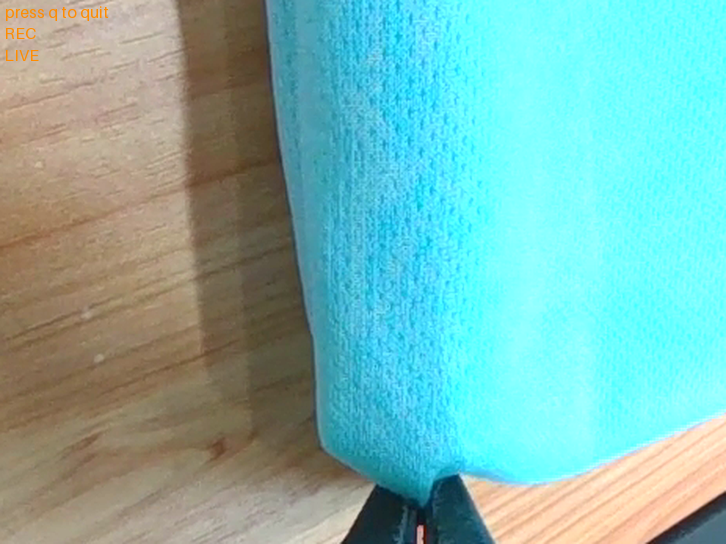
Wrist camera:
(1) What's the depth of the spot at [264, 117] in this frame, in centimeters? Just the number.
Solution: 11.3
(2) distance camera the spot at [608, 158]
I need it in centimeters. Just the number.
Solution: 13.3
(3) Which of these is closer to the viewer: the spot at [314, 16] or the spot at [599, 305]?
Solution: spot at [314, 16]
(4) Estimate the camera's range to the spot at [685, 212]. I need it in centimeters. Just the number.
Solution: 14.5
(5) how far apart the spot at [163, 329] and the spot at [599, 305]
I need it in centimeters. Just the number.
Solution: 6.0
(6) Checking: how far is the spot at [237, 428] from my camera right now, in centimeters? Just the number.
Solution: 13.1
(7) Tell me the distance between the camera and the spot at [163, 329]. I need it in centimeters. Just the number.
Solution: 11.8
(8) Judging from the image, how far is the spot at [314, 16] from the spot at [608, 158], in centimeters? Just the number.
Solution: 4.8
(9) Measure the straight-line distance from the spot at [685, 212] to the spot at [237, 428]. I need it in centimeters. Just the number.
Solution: 7.0
